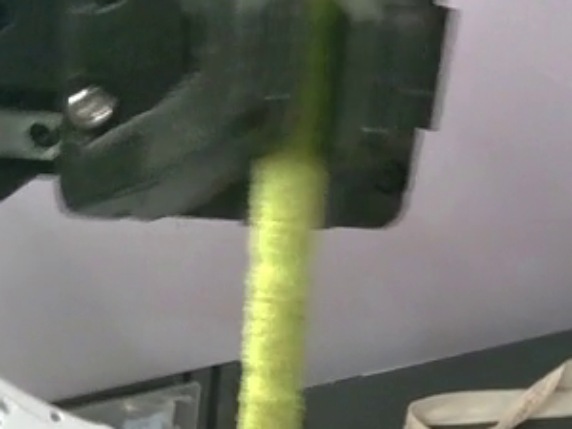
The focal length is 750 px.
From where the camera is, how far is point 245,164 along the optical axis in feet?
0.284

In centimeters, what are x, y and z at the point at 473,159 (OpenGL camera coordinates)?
(16.3, 4.7, -64.7)

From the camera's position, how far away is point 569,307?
70.8 cm

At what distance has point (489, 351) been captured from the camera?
641mm

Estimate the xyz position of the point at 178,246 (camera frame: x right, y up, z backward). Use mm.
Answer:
(-97, -30, -678)

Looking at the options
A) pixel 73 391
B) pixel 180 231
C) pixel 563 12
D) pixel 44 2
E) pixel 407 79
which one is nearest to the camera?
pixel 407 79

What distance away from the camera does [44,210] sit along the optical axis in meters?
0.662

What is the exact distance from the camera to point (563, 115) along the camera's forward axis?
0.633 meters

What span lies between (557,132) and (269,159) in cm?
60.7

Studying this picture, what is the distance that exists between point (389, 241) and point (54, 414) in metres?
0.365

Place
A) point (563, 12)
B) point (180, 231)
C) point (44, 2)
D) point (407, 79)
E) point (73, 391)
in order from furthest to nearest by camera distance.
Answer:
point (73, 391) > point (180, 231) > point (563, 12) > point (44, 2) > point (407, 79)

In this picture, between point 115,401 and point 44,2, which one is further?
point 115,401

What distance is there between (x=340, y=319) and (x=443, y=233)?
0.417 feet

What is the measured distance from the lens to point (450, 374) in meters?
0.626

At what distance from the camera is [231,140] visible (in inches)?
3.23

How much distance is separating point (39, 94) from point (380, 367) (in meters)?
0.620

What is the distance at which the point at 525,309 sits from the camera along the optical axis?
0.708 m

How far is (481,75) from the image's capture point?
0.618 meters

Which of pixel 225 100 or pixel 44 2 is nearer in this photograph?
pixel 225 100

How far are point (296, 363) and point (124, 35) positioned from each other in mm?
67

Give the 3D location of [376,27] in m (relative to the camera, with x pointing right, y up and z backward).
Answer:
(0.009, 0.019, -0.076)

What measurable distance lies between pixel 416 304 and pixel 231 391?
192 millimetres
